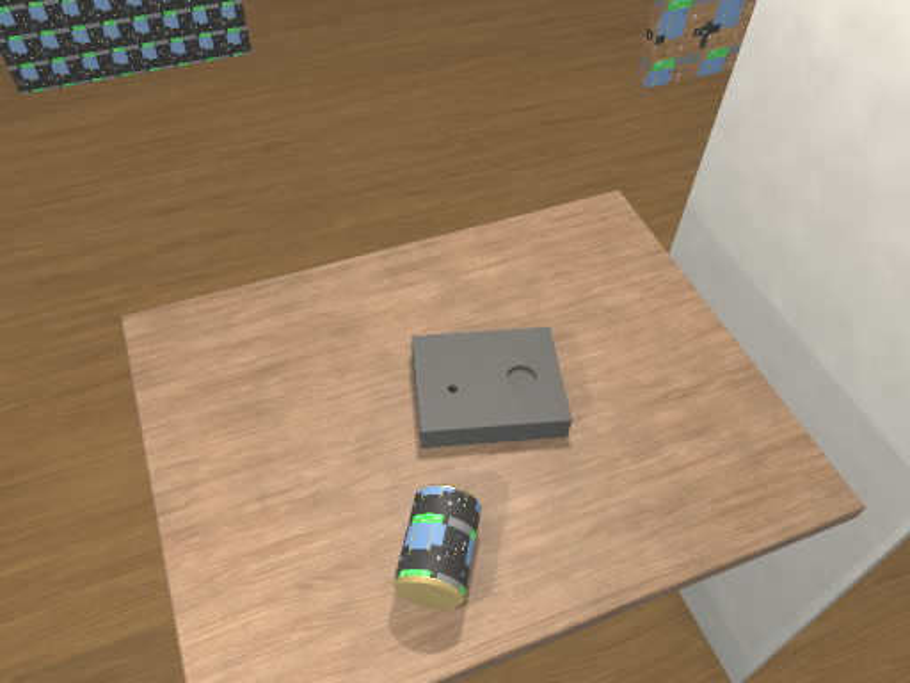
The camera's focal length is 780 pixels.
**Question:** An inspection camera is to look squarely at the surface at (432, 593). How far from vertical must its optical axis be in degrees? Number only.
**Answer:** 89

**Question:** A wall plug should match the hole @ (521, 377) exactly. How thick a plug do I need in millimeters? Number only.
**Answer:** 37

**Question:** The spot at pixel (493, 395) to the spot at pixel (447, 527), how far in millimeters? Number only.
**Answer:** 199

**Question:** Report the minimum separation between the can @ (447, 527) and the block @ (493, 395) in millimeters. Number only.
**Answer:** 79

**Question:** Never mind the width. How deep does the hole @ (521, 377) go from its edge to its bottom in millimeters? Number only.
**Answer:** 8

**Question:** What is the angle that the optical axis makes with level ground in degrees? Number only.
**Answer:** 52

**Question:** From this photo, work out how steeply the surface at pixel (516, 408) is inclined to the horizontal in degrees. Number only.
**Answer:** 0

